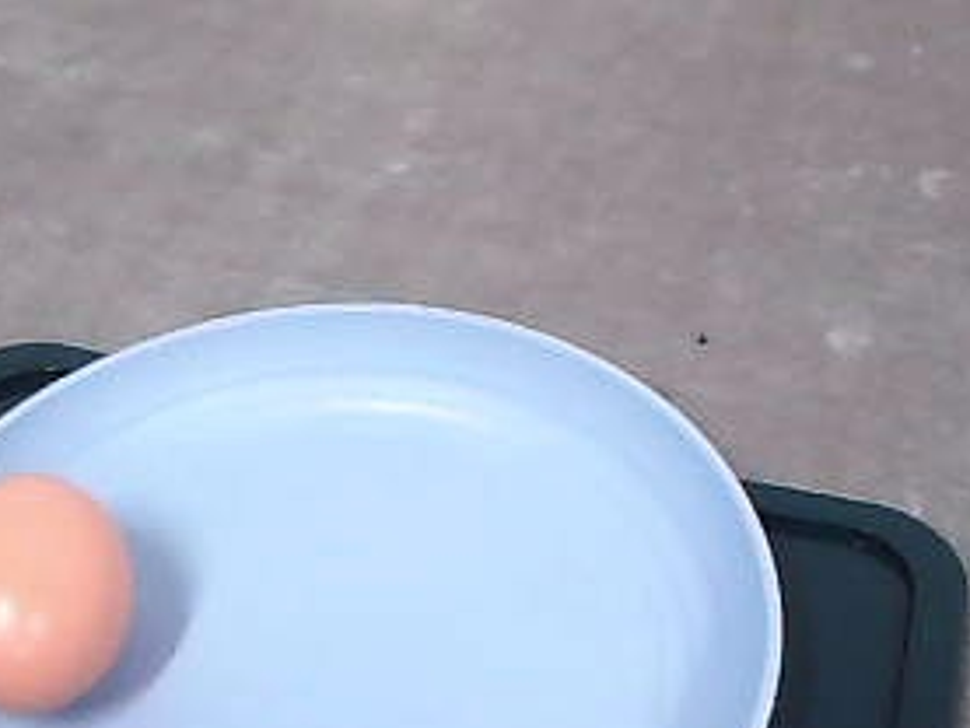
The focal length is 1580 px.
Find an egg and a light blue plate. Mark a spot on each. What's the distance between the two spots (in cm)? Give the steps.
Egg: at (26, 593), depth ≈ 32.4 cm
Light blue plate: at (432, 547), depth ≈ 37.5 cm
Offset across the image ≈ 8.2 cm
Depth offset = 37.5 - 32.4 = 5.1 cm
Total distance = √(offset across the image² + depth offset²) = √(8.2² + 5.1²) = 9.7 cm
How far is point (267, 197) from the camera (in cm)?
49.5
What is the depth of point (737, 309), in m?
0.454
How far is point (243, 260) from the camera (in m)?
0.473
